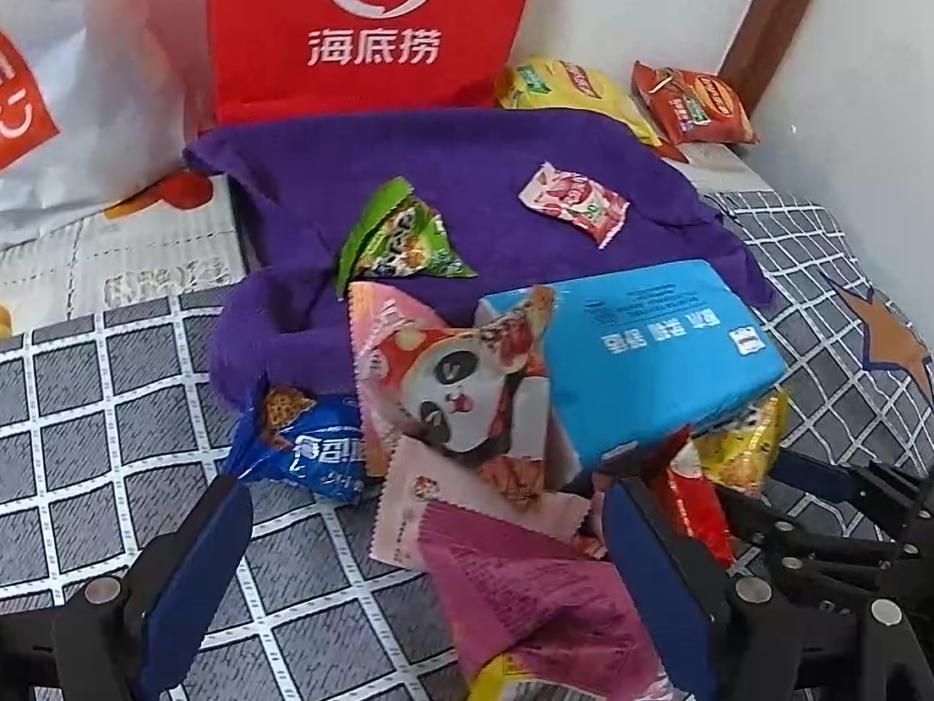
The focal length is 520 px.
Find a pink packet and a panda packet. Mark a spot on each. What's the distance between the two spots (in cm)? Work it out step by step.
Pink packet: at (560, 667), depth ≈ 13.7 cm
Panda packet: at (471, 392), depth ≈ 17.4 cm
Offset in the image plane ≈ 8.9 cm
Depth offset = 17.4 - 13.7 = 3.7 cm
Distance = √(offset in the image plane² + depth offset²) = √(8.9² + 3.7²) = 9.6 cm
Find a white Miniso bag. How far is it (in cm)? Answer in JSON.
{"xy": [39, 106], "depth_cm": 21.0}
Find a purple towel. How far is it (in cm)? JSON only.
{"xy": [307, 175], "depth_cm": 33.9}
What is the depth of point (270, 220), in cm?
29.5
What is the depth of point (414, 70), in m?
0.349
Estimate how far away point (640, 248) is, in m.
0.348
